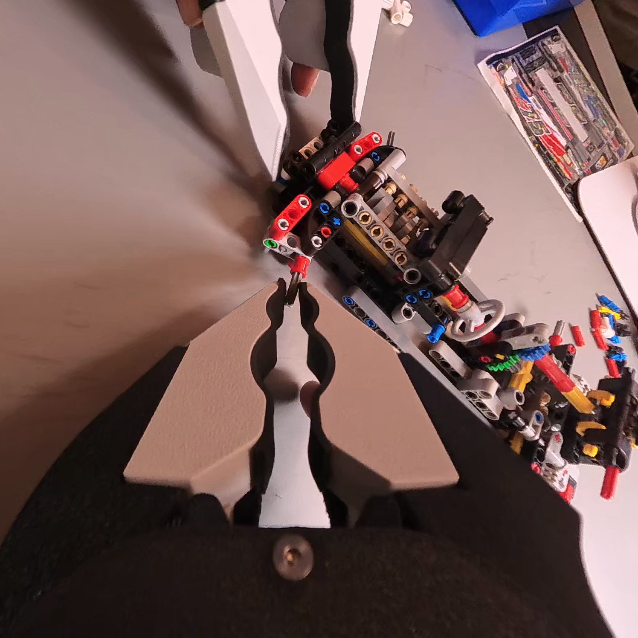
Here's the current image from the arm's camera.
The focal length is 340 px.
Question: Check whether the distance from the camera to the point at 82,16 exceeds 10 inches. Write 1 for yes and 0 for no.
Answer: 0

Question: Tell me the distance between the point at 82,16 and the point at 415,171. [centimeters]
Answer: roughly 19.3 centimeters

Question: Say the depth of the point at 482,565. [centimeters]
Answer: Looks like 5.1 centimeters.

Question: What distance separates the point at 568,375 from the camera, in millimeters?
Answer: It's about 198 millimeters away.

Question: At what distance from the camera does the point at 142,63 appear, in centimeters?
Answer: 15.6 centimeters or so.

